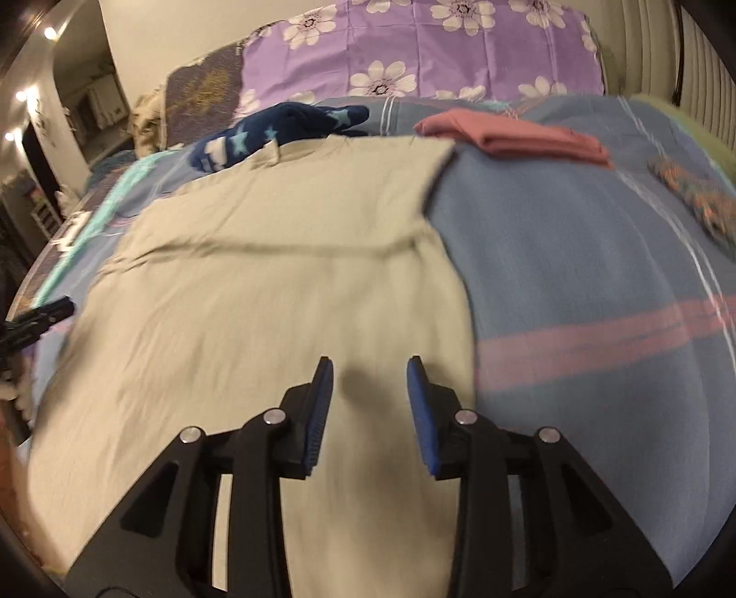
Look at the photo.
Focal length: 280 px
which is nearer, the point at (368, 300) or the point at (572, 95)
Reply in plain English.
The point at (368, 300).
nearer the camera? the point at (507, 133) or the point at (446, 498)
Reply in plain English.
The point at (446, 498) is in front.
Determine whether the point at (223, 455) is located at a distance greater than 10 cm from the camera. (yes/no)
no
Measure the straight-line distance from the point at (446, 498) to the point at (368, 300). Reply in plain English.
10.8 cm or so.
Between the point at (466, 317) and the point at (222, 143), which is further from where the shot was taken? Reply in plain English.
I think the point at (222, 143).
Give an estimate of the distance between the point at (507, 133) and the point at (572, 95). Reply in plain English.
Estimated: 54.1 cm.
Please estimate how far the point at (222, 143) lies from the point at (466, 317). Reply in plain English.
Roughly 50.9 cm.
